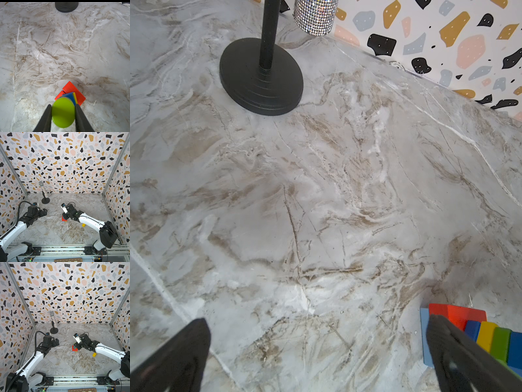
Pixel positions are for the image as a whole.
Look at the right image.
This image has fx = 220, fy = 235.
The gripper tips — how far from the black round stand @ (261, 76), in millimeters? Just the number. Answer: 305
